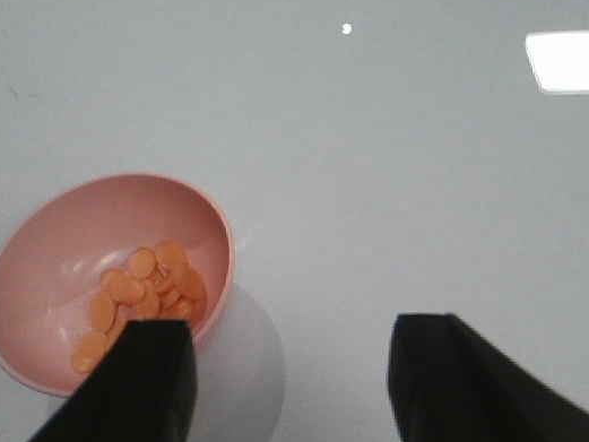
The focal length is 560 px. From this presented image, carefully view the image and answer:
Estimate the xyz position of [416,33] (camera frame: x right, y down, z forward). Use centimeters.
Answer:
(10.6, -16.4, 48.7)

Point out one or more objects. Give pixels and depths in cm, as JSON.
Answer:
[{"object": "table", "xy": [429, 152], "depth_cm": 40.9}]

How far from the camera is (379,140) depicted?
41.8cm

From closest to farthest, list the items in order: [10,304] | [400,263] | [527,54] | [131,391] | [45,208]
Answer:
[131,391]
[10,304]
[45,208]
[400,263]
[527,54]

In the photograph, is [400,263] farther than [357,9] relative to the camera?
No

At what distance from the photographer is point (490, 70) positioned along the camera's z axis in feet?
1.488

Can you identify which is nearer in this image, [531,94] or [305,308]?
[305,308]

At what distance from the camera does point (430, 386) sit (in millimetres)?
104

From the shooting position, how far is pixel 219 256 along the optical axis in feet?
1.073

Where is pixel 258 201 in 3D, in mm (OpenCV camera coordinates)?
(-26, -14, 391)

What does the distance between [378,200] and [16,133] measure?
0.970ft

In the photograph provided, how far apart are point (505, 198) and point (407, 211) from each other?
67 mm

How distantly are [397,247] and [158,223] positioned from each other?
15.4 cm

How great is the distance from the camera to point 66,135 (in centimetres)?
44.2

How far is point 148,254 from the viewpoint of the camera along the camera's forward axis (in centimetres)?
35.1

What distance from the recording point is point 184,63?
485 millimetres

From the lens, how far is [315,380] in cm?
31.7

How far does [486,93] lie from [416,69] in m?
0.059
